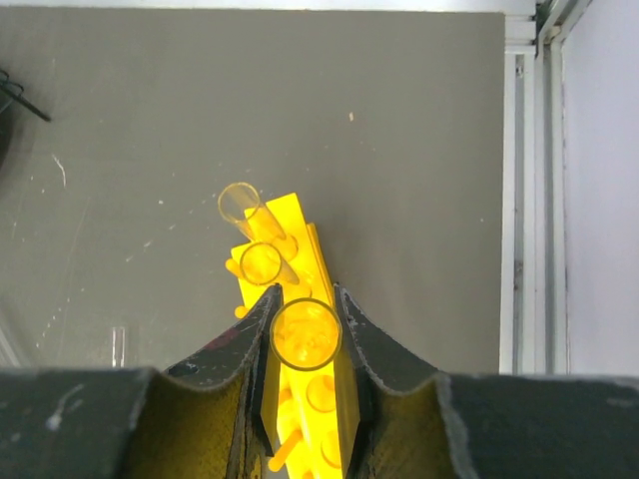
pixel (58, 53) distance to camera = 43.4 cm
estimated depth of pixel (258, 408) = 8.1 cm
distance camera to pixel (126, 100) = 41.0 cm
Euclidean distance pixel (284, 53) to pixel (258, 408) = 39.7 cm
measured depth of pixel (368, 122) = 37.5 cm
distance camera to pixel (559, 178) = 38.9 cm
